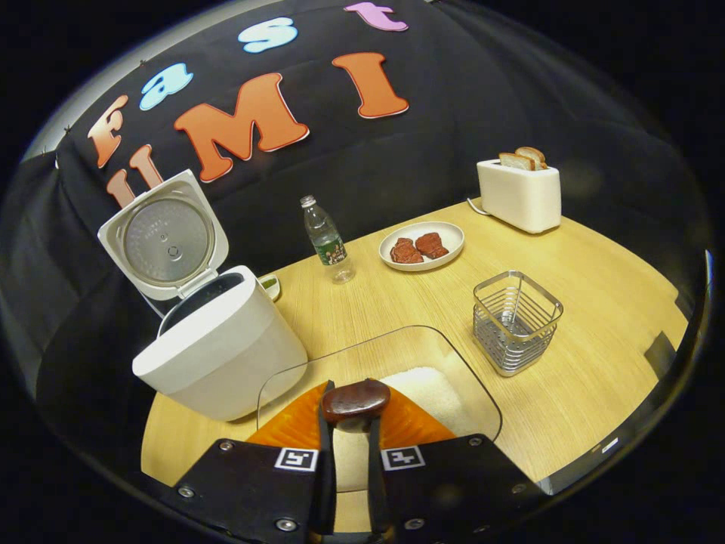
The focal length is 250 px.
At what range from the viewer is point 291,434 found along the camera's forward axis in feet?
0.25

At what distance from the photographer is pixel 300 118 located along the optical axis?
53.6cm

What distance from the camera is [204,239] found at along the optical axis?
1.340 feet

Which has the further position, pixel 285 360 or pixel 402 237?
pixel 402 237

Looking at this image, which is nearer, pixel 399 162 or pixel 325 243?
pixel 325 243

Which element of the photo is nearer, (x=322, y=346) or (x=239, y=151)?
(x=322, y=346)

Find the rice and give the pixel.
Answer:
(428, 388)

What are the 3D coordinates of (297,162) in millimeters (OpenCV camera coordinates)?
(-183, -360, 614)

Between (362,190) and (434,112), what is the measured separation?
1.258 ft

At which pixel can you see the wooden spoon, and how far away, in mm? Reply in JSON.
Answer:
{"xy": [356, 399], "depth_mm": 99}

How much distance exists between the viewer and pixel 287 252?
30.79 inches

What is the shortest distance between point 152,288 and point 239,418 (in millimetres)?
334

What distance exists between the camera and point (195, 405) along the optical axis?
0.729ft

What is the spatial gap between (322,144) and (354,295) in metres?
0.48

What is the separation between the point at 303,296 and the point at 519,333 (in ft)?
1.52

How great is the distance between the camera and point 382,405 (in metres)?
0.10

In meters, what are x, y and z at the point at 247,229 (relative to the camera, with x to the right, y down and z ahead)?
(-0.367, -0.158, 0.707)

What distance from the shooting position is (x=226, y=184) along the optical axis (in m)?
0.60

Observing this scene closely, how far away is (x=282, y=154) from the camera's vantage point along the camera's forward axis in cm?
59.0
